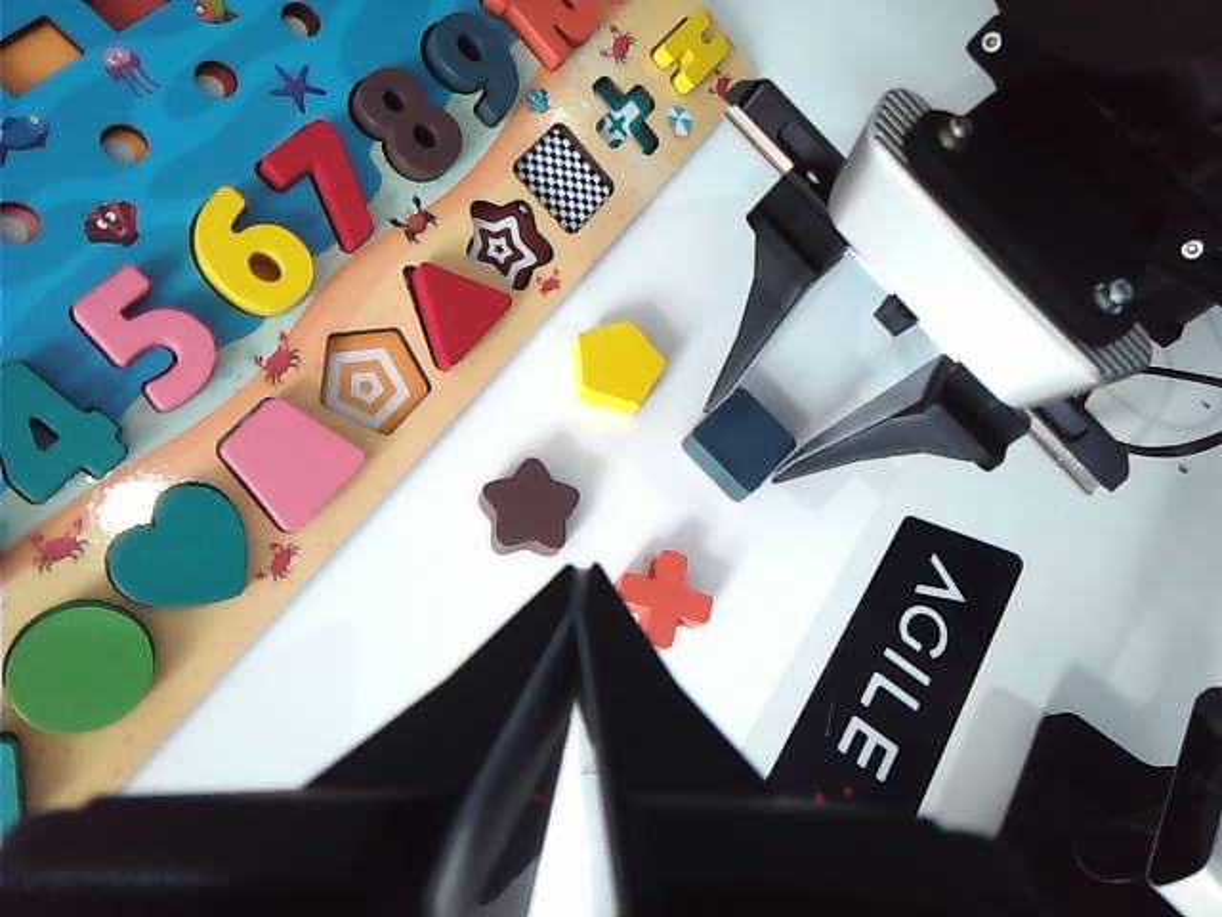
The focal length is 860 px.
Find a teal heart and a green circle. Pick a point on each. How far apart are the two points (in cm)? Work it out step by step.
Teal heart: pixel (180, 543), depth ≈ 24.9 cm
Green circle: pixel (79, 667), depth ≈ 23.2 cm
Offset across the image ≈ 3.7 cm
Depth offset = 24.9 - 23.2 = 1.7 cm
Distance = √(offset across the image² + depth offset²) = √(3.7² + 1.7²) = 4.1 cm
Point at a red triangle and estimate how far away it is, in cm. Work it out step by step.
Pixel: (455, 312)
Edges: (421, 321), (504, 292)
Apparent span = √((504 - 421)² + (321 - 292)²) = 88 px
True span ≈ 3.1 cm
Distance = focal length × true span / apparent span = 860 × 3.1 / 88 = 30.3 cm
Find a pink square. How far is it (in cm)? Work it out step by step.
Pixel: (293, 461)
Edges: (247, 415), (329, 497)
Apparent span = √((329 - 247)² + (497 - 415)²) = 116 px
True span ≈ 3.4 cm
Distance = focal length × true span / apparent span = 860 × 3.4 / 116 = 25.2 cm
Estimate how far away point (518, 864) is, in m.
0.101
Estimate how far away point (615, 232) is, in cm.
34.4
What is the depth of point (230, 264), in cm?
26.2
